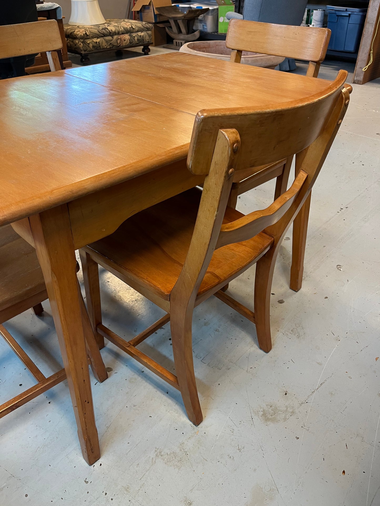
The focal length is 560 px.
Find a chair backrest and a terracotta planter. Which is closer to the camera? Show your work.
Chair backrest: pixel (256, 149), depth ≈ 103.3 cm
Terracotta planter: pixel (226, 53), depth ≈ 282.3 cm
Compare the depths: 103.3 < 282.3
Closer: chair backrest
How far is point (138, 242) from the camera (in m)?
1.371
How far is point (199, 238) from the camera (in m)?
1.116
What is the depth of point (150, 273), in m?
1.286
